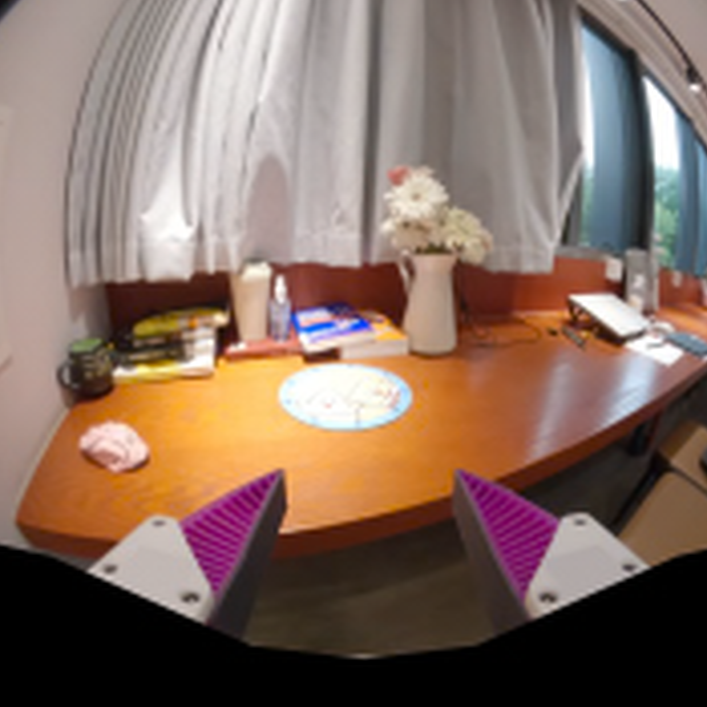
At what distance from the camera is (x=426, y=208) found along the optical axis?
586 millimetres

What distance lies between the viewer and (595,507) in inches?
44.13

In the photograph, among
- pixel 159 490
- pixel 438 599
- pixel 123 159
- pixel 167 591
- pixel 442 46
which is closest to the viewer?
pixel 167 591

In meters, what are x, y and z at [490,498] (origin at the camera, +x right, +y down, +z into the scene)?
(0.052, 0.056, 0.120)

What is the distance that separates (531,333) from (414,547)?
0.854 metres

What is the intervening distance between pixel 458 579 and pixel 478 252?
1.052 meters

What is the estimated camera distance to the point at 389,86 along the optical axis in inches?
24.25

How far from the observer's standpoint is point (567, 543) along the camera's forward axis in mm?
80

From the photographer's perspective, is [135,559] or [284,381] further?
[284,381]

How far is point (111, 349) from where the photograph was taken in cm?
59.7

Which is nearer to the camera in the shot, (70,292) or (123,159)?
(123,159)

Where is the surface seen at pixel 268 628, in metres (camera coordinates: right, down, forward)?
(-0.269, 0.854, 0.811)

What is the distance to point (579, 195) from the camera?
96.3 cm

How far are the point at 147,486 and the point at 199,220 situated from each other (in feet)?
1.456

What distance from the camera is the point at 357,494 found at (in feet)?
1.250

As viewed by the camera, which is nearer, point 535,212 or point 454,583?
point 535,212

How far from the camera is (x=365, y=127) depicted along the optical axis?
60.8cm

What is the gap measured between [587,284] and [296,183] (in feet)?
3.700

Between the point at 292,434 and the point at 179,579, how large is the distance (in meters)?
0.421

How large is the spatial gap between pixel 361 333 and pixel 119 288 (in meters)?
0.601

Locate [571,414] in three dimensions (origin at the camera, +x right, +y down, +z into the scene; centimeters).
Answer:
(37.5, 10.9, 52.2)

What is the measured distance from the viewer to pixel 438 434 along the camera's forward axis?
0.489 m

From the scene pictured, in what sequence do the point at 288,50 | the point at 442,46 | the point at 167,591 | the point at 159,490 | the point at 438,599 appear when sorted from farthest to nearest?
1. the point at 438,599
2. the point at 442,46
3. the point at 288,50
4. the point at 159,490
5. the point at 167,591
